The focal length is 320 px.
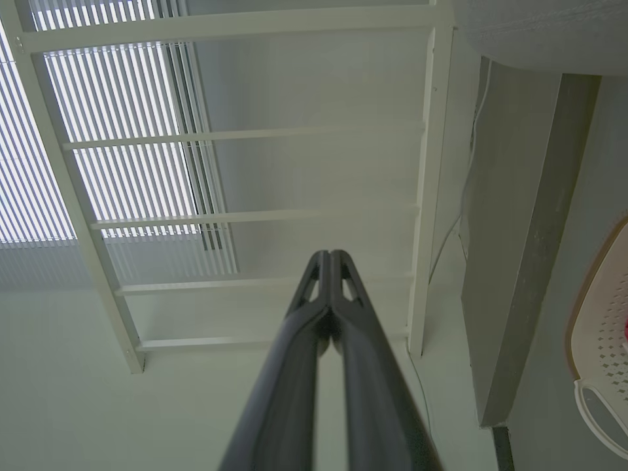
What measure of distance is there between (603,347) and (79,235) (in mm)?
1088

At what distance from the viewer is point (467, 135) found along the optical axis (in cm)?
91.3

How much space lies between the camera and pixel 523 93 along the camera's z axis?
2.033 ft

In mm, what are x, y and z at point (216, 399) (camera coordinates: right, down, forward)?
(-293, 495, 964)

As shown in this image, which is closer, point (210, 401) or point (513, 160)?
point (513, 160)

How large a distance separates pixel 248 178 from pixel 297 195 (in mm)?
166

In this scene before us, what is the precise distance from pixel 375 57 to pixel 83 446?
140.4cm

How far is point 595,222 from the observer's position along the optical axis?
0.552m

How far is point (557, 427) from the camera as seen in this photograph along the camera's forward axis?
678 mm

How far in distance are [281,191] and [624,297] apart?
844 millimetres

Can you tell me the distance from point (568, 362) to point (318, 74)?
2.806 feet

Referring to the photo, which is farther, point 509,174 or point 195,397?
point 195,397

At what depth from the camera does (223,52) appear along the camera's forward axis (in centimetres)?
87.5

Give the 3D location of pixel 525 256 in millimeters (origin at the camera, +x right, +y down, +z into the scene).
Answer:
(448, 44, 661)

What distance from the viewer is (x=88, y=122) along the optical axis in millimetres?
902

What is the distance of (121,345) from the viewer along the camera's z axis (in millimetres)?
965

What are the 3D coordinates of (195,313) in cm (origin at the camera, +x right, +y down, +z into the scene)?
(-38.9, 25.8, 105.9)

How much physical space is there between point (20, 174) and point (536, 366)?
1640 millimetres

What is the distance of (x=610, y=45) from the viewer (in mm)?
189

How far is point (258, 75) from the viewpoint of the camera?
900 mm

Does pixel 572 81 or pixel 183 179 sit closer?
pixel 572 81
